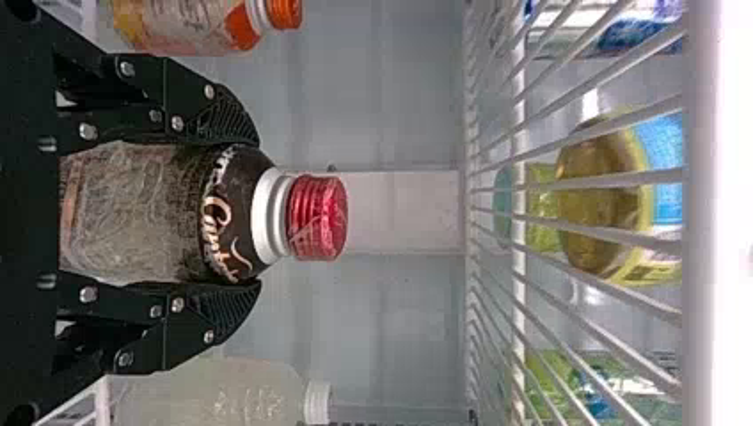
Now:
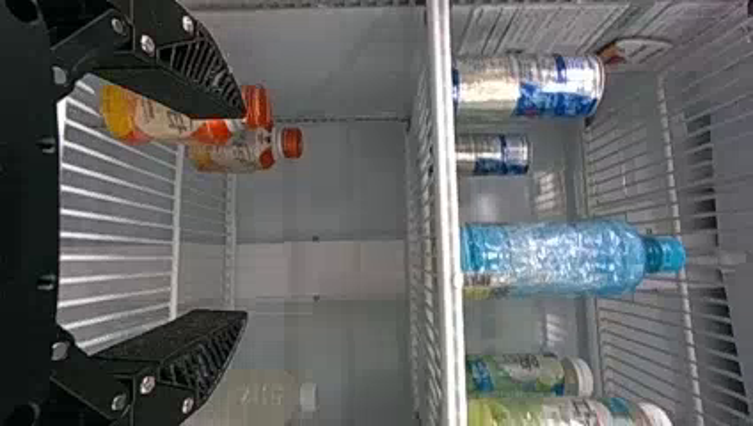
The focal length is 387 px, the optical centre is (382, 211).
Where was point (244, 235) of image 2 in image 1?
hidden
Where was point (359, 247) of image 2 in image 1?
[393, 181]
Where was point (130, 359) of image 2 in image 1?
on the gripper
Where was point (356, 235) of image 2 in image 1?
[387, 163]
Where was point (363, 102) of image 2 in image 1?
out of view
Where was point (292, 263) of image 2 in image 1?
hidden
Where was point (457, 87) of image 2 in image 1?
out of view
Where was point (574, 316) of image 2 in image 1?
hidden
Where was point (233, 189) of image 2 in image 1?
hidden
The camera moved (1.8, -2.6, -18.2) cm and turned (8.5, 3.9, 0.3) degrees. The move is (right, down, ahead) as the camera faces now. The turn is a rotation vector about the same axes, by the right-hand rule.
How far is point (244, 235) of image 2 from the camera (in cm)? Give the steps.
Match in image 1: hidden, so can't triangulate
Depth ≈ 61.2 cm
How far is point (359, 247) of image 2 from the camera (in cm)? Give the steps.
Match in image 1: (393, 181)
Lens distortion: small
Corrected for the turn = (393, 181) rotated by (-8.5, -3.9, -0.3) degrees = (367, 239)
Shift in x = 367 - 359 = 8 px, too small to triangulate
Depth ≈ 59.7 cm
